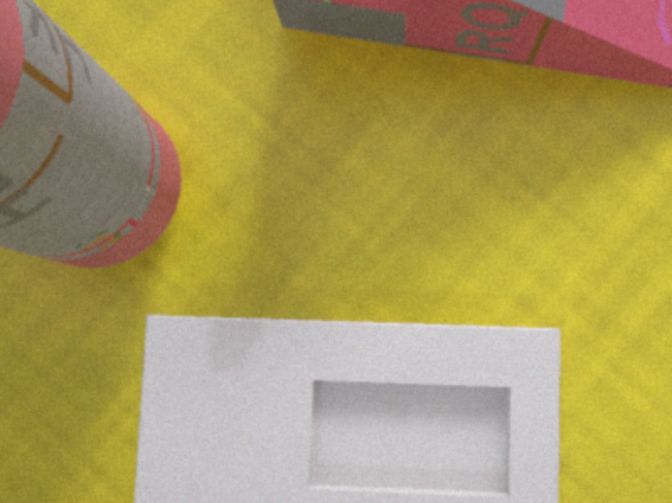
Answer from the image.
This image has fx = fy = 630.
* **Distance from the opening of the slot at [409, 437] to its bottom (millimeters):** 5
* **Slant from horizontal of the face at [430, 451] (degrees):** 0
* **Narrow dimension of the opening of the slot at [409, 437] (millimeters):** 25
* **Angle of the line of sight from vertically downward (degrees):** 11
